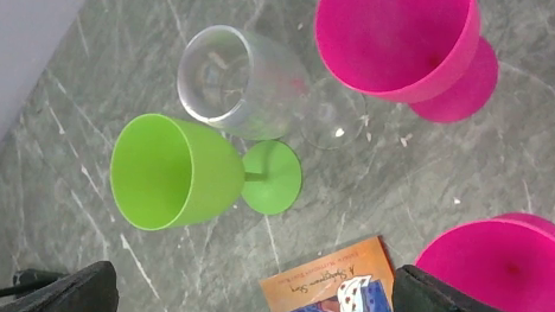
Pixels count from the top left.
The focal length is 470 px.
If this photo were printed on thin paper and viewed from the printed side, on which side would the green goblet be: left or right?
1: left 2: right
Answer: 1: left
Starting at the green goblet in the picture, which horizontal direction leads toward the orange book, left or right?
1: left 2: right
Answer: 2: right
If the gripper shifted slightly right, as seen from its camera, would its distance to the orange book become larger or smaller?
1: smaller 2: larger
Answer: 1: smaller
